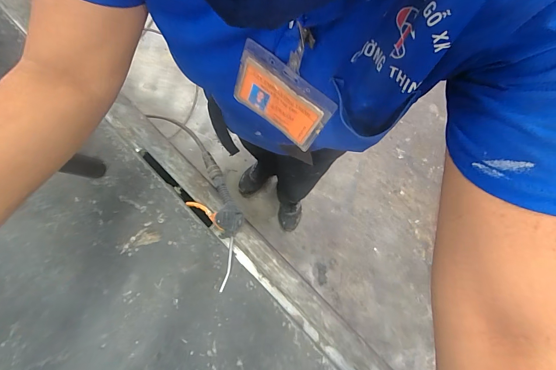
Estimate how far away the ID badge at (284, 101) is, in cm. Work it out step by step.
Opposite edges: (240, 65), (322, 129)
Physical size ~ 10.2 cm
Size in pixels = sqrt((322 - 240)**2 + (129 - 65)**2) = 104 px
Focal length ~ 300 px
Depth = focal length * physical size / size in pixels = 300 * 10.2 / 104 = 29.4 cm
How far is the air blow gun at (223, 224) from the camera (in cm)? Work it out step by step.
Opposite edges: (204, 152), (220, 293)
Physical size ~ 28.6 cm
Size in pixels = sqrt((220 - 204)**2 + (293 - 152)**2) = 142 px
Depth = focal length * physical size / size in pixels = 300 * 28.6 / 142 = 60.4 cm
